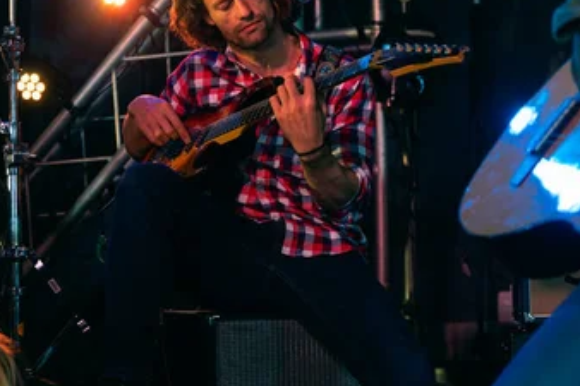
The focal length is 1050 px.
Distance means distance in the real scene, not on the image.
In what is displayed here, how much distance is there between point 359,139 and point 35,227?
339cm

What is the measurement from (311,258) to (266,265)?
13 cm

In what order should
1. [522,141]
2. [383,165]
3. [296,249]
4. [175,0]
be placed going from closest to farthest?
[522,141] → [296,249] → [175,0] → [383,165]

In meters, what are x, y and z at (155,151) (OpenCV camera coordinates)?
(-0.45, -0.14, 3.52)

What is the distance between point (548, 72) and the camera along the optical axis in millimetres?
5504

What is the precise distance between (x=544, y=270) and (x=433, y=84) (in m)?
3.92

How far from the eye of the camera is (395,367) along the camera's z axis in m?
2.82

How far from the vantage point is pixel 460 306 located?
19.2 ft

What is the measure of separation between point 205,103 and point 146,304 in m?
0.76

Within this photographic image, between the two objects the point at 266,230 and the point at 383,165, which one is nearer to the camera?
the point at 266,230

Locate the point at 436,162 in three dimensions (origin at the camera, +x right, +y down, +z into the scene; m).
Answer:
(0.81, -0.17, 5.93)

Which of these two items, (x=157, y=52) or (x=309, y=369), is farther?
(x=157, y=52)

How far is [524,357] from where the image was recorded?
171 centimetres

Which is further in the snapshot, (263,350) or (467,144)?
(467,144)

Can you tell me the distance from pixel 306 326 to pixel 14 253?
1812mm

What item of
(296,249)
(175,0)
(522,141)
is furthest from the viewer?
(175,0)

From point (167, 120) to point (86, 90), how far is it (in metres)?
2.58

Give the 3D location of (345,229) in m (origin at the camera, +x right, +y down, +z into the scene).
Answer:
(0.16, 0.11, 3.13)

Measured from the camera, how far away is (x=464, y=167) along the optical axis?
19.5ft

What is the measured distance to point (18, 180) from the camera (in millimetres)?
4711

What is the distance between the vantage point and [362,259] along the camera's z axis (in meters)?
3.13

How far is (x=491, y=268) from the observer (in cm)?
565

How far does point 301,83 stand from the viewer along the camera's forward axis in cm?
299
